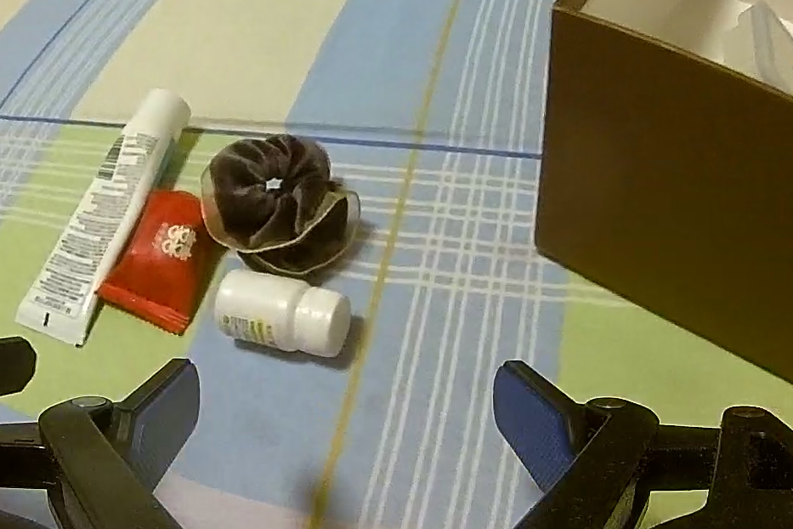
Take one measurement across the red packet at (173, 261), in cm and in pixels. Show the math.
Actual size ≈ 3.8 cm
Endpoints: (130, 237), (206, 279)
Size in pixels = √((206 - 130)² + (279 - 237)²) = 87 px
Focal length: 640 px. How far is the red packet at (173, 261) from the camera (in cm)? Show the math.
Distance = focal length × actual size / size in pixels = 640 × 3.8 / 87 = 28.0 cm
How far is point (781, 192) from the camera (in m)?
0.15
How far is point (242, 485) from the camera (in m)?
0.22
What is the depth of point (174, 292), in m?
0.26
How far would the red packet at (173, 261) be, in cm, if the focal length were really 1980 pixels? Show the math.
Distance = focal length × actual size / size in pixels = 1980 × 3.8 / 87 = 86.5 cm
